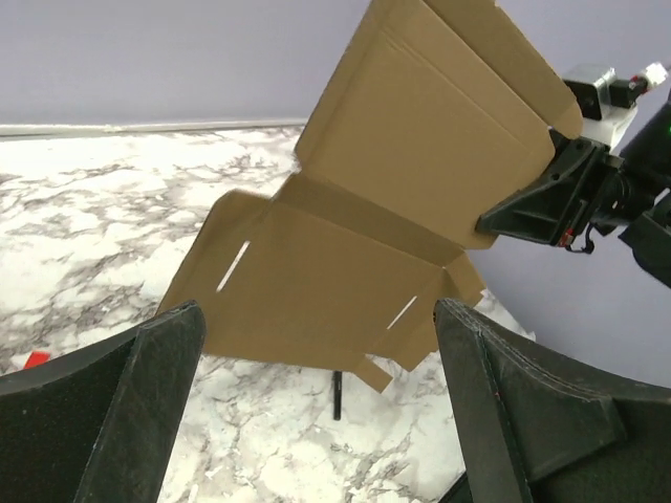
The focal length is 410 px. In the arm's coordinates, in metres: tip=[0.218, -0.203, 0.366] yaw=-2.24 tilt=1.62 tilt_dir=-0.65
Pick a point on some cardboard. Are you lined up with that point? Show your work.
Cardboard: at (434, 114)
Spot straight below the gripper: below the image
Gap right in the image ≈ 0.076 m
Gap up in the image ≈ 0.178 m
Image right, in the arm's axes = (cos(yaw), sin(yaw)) = (cos(-2.24), sin(-2.24)) = (-0.620, -0.784)
Image up, in the arm's axes = (-sin(yaw), cos(yaw)) = (0.784, -0.620)
Move = gap right × image right + gap up × image up = 0.076 × (-0.620, -0.784) + 0.178 × (0.784, -0.620) = (0.092, -0.170) m
Goal = tip + move = (0.218, -0.203) + (0.092, -0.170) = (0.310, -0.373) m
Distance to move = √(0.092² + (-0.170)²) = 0.193 m
Lined up (within 0.02 m)? 0.193 ≥ 0.02, so no
